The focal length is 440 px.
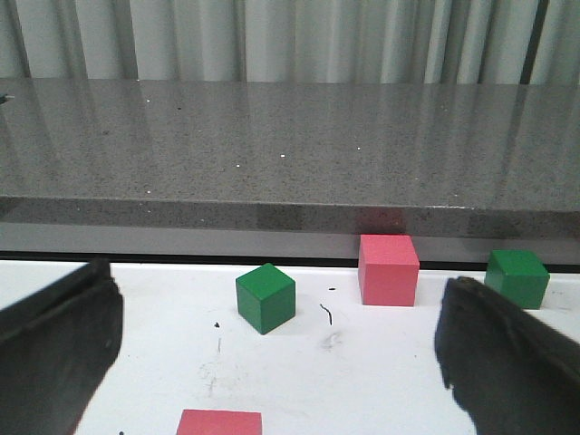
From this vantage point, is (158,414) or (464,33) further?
(464,33)

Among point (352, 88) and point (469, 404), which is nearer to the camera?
point (469, 404)

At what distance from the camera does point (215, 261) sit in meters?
0.60

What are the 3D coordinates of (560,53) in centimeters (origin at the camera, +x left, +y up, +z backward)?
(-63.1, 33.8, -104.8)

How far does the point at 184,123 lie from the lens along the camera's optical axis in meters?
0.82

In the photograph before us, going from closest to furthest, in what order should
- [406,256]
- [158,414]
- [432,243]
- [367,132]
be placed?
1. [158,414]
2. [406,256]
3. [432,243]
4. [367,132]

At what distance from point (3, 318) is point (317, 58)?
3.555ft

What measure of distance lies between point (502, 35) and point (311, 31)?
442 millimetres

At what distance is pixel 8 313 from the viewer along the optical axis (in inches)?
2.80

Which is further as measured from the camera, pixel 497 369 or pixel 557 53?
pixel 557 53

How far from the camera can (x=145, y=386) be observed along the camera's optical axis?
424mm

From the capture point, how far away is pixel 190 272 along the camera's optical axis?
22.74 inches

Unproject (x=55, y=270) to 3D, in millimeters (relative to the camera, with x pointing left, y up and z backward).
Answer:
(306, -95, -584)

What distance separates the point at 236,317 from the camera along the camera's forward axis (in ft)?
1.65

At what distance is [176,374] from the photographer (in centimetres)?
43.5

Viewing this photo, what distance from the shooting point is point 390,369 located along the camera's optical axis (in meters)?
0.44

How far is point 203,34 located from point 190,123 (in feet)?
1.14

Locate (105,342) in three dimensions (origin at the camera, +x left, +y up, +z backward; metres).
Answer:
(0.037, -0.029, -0.091)

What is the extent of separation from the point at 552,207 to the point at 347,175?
25.0 centimetres

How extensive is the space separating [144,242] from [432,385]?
1.263 ft

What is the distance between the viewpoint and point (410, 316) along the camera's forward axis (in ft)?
1.65

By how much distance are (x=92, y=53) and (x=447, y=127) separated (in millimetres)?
866

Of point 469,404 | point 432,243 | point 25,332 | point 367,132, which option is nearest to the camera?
point 25,332
